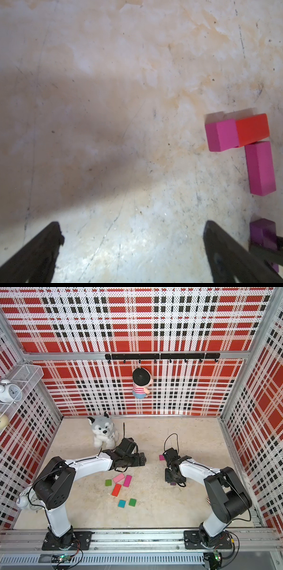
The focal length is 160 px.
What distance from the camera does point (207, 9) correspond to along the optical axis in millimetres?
194

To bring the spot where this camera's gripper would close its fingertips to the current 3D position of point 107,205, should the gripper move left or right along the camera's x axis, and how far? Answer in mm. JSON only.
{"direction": "left", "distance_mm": 22}

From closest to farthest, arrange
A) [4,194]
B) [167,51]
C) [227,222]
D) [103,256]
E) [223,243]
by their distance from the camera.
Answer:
[223,243]
[4,194]
[103,256]
[167,51]
[227,222]

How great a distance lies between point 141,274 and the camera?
14.6cm

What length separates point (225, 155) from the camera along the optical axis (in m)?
0.20

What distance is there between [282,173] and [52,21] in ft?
1.09

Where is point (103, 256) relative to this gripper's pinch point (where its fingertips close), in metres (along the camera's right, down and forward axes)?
(-0.025, 0.041, 0.036)

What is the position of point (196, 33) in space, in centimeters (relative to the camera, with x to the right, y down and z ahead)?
(6.2, -11.6, 18.5)

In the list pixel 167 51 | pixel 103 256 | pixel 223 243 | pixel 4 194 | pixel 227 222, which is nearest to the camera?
pixel 223 243

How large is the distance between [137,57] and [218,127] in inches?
4.22

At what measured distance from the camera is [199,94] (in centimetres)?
18.4

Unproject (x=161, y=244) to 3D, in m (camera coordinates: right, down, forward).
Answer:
(0.019, 0.093, 0.156)

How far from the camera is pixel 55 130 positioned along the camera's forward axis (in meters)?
0.12

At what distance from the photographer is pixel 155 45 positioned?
0.527ft

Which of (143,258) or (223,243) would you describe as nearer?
(223,243)

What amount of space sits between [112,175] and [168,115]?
0.08m

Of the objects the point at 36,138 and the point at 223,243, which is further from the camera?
the point at 36,138

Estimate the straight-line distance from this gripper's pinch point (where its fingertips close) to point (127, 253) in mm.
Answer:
63

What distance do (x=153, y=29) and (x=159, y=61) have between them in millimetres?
30

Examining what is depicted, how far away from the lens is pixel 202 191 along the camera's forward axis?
0.18 metres

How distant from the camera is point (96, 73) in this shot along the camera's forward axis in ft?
0.44

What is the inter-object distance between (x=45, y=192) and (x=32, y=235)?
29 mm

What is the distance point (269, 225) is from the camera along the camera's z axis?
8.22 inches

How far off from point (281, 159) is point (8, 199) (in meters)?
0.33

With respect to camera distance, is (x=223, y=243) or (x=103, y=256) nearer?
(x=223, y=243)

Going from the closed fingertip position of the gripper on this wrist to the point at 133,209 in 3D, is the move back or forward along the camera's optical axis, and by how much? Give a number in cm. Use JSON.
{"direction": "forward", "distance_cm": 4.9}

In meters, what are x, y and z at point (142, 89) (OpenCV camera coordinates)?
(0.001, -0.047, 0.153)
